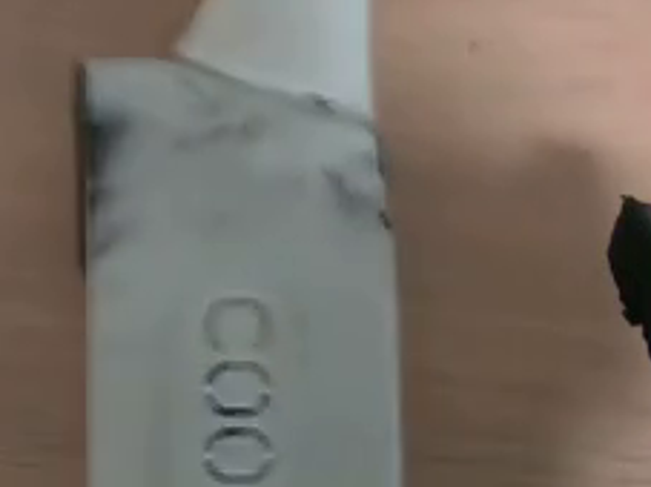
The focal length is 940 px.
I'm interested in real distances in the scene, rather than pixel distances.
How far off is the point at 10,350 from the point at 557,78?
0.327 ft

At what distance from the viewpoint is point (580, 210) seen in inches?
6.20

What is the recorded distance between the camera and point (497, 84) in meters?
0.160

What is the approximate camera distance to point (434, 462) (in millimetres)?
144

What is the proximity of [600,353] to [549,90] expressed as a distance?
0.044 m

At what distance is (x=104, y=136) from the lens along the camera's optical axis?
0.124 metres

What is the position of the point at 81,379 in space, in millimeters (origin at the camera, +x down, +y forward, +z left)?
(21, 139, 37)

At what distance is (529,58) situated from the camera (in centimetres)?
16.3

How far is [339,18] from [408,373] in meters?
0.055

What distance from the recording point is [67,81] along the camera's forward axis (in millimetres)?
151

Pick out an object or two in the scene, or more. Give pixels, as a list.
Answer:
- knife [236, 282]

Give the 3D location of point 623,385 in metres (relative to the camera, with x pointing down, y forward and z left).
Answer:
(0.022, 0.152, -0.045)

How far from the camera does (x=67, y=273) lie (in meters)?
0.143

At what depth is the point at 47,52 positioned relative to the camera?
15.1cm

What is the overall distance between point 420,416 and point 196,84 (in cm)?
6.0
